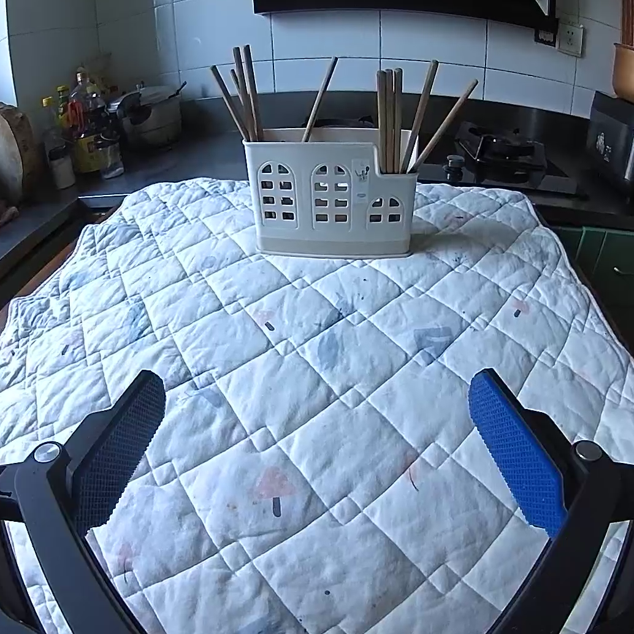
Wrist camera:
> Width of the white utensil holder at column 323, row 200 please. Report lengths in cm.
roughly 18.9 cm
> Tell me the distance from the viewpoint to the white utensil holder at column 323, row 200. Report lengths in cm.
It's roughly 43.0 cm from the lens.
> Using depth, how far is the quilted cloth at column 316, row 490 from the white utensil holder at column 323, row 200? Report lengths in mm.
Looks like 308 mm.
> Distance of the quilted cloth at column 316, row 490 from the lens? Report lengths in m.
The quilted cloth at column 316, row 490 sits about 0.223 m away.
